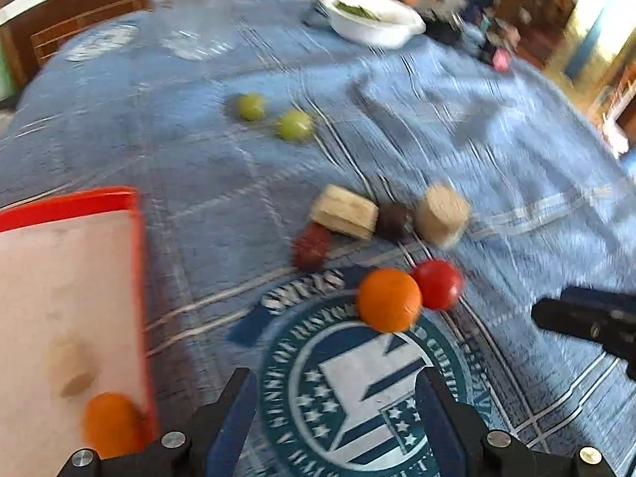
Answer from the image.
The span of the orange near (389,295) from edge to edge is 3.5cm.
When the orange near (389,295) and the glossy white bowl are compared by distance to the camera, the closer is the orange.
